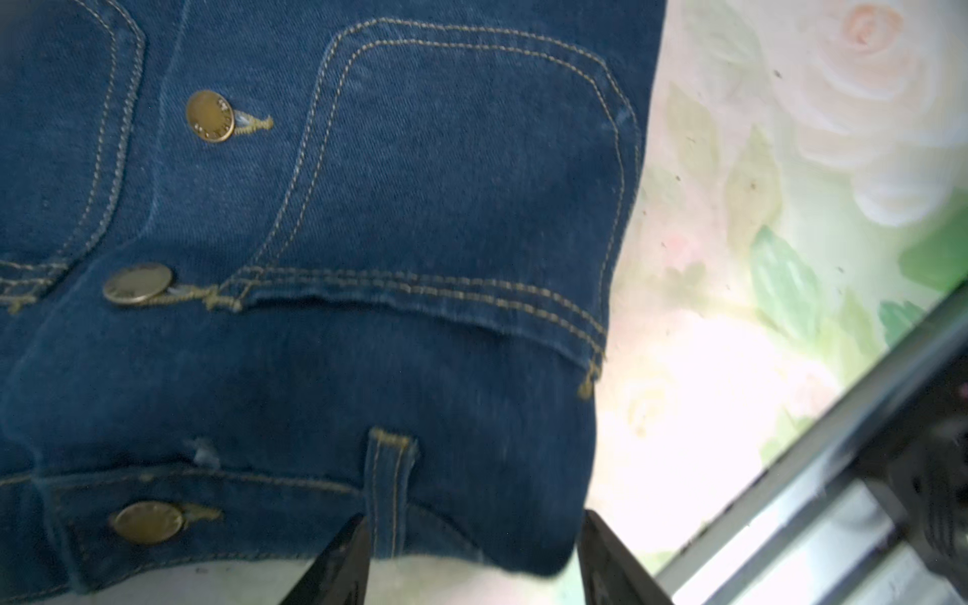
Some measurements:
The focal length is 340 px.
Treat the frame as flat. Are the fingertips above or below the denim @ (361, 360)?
Below
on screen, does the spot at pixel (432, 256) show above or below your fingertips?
Above
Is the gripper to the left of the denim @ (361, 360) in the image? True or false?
False
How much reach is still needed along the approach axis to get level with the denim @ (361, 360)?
1.0in
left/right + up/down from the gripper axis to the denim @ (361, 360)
Left 1.4in; up 1.1in
